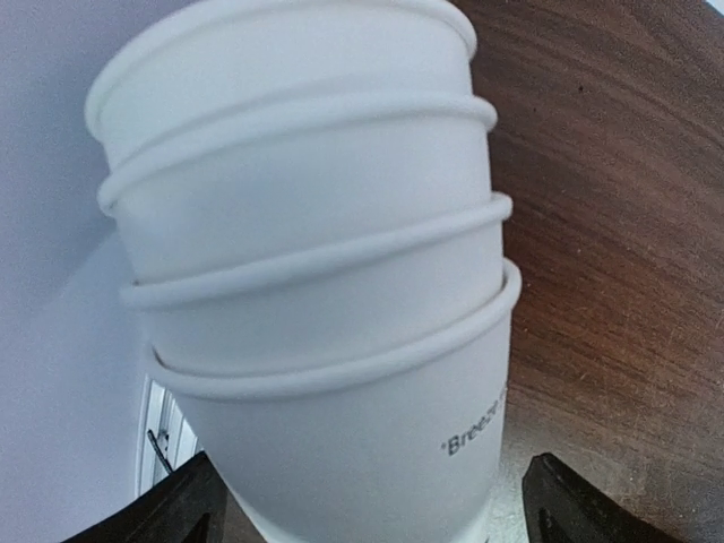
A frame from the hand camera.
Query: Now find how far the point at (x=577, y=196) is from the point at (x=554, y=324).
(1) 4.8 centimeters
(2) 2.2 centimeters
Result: 1
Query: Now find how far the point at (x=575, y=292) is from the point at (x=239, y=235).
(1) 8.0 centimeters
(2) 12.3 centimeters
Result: 2
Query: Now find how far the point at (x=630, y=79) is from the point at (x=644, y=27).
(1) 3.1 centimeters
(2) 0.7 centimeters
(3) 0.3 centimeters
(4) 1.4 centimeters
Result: 1
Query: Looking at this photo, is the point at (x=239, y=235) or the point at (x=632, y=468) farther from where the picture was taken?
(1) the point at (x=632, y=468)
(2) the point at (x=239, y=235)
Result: 1
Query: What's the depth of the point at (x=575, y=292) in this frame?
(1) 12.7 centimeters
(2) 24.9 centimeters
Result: 1
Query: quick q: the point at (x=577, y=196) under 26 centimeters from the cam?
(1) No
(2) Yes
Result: 2
